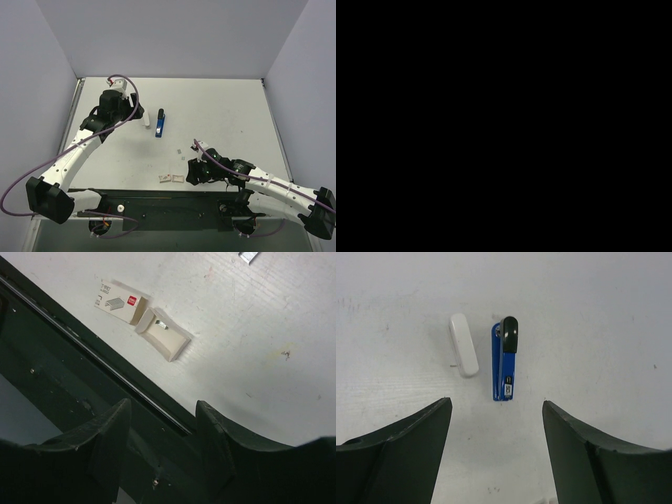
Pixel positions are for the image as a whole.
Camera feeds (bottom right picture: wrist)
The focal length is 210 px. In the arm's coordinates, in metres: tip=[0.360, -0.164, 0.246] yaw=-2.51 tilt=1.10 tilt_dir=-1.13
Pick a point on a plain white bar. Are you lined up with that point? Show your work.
Plain white bar: at (463, 351)
Going straight down, the gripper lands at: (456, 412)
Error right in the picture ≈ 0.000 m
Error up in the picture ≈ 0.095 m
Picture right, in the arm's axes = (cos(yaw), sin(yaw)) = (cos(-2.51), sin(-2.51)) = (-0.807, -0.590)
Picture up, in the arm's axes = (-sin(yaw), cos(yaw)) = (0.590, -0.807)
Move = error right * picture right + error up * picture up = 0.000 * (-0.807, -0.590) + 0.095 * (0.590, -0.807) = (0.056, -0.077) m
Goal = tip + move = (0.360, -0.164) + (0.056, -0.077) = (0.416, -0.241) m
Length of the move = sqrt(0.056^2 + (-0.077)^2) = 0.095 m
Lined up (within 0.02 m)? 0.095 >= 0.02, so no
